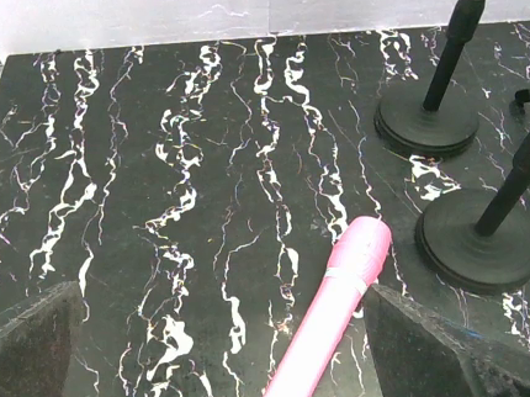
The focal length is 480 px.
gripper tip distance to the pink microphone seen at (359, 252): 281 millimeters
